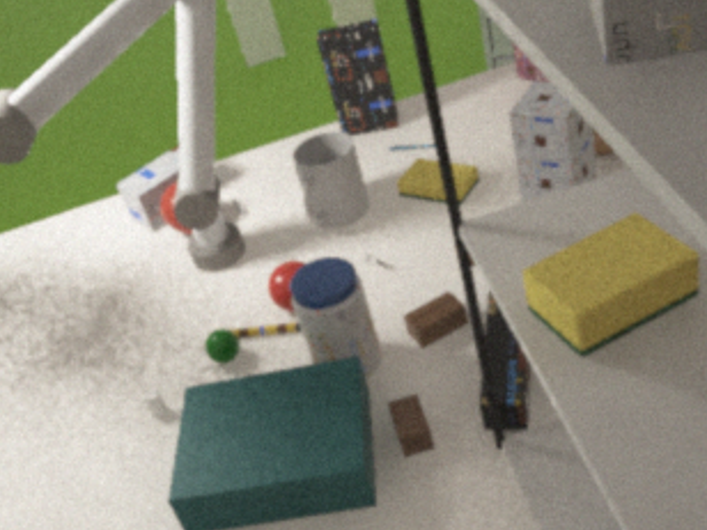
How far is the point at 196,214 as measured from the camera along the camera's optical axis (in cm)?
123.6

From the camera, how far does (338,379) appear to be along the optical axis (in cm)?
99.3

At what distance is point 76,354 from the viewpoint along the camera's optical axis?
4.000 feet

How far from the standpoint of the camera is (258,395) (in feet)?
3.284

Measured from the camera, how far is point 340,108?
4.801 feet

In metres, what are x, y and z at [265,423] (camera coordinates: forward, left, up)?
(0.968, 0.093, -0.165)

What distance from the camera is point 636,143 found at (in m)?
0.335

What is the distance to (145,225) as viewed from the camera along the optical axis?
1413 millimetres

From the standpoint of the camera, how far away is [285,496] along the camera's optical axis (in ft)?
3.004

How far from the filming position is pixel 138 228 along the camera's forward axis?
4.678 feet

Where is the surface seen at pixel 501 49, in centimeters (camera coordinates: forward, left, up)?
(244.2, -38.5, 56.6)
